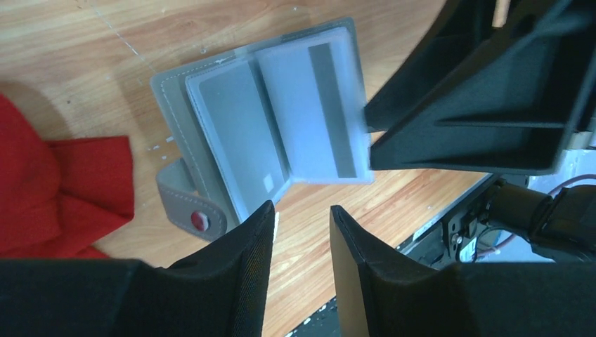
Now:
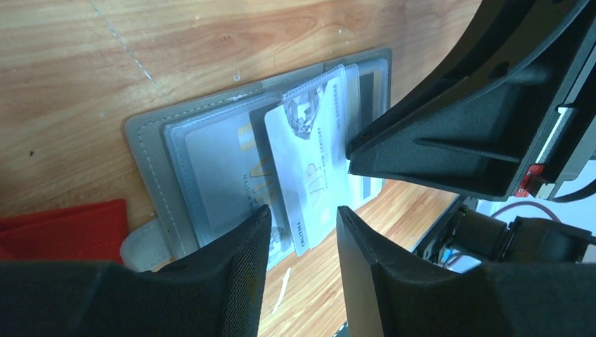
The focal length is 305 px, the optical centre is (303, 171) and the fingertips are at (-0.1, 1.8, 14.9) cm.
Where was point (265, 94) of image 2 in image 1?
[238, 58]
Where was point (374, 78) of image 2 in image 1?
[332, 47]
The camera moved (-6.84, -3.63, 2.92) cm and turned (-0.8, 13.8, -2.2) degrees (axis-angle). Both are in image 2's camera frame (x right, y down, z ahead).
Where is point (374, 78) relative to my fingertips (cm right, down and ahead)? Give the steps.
Match in image 1: (332, 47)
Lens distortion: small
With the camera's turn undone = (332, 47) rotated by (0.8, -13.8, 2.2) degrees = (263, 41)
Shift in x = 263 - 374 = -111 px
Pixels from centre = 263 - 303 = -40 px
Depth = (focal length * move right - pixels from centre * move ahead) / shift = (305 * (-6.84) - (-40) * 2.92) / (-111) = (-2086.2 - (-116.8)) / (-111) = -1969.4 / (-111) = 17.7 cm
Right of the camera = (x - centre x) * depth / focal length = (374 - 303) * 17.7 / 305 = 4.1 cm
Down from the camera = (y - centre y) * depth / focal length = (78 - 171) * 17.7 / 305 = -5.4 cm
From the fingertips = (right, down, depth) - fingertips = (4.1, -5.4, 17.7) - (-0.1, 1.8, 14.9) = (4.2, -7.2, 2.8) cm
Would closing now pinch that exact spot? no
